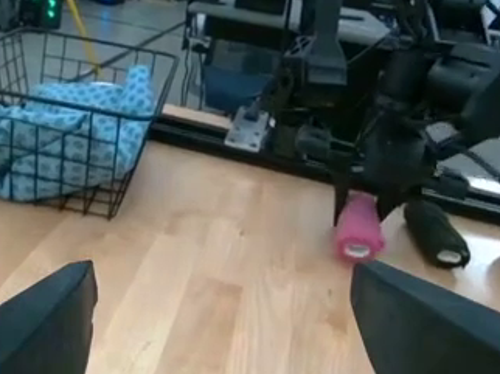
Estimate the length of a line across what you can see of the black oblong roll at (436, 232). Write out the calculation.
Actual size ≈ 4.9 cm
Endpoints: (416, 248), (451, 222)
Size in the image = sqrt((451 - 416)^2 + (248 - 222)^2) = 44 px
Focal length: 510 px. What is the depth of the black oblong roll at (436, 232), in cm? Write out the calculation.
Distance from the camera = focal length * actual size / size in the image = 510 * 4.9 / 44 = 56.8 cm
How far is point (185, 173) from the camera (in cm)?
64.6
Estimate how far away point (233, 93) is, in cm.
205.9
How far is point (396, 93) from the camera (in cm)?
48.1
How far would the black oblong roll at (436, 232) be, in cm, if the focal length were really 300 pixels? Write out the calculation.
Distance from the camera = focal length * actual size / size in the image = 300 * 4.9 / 44 = 33.4 cm
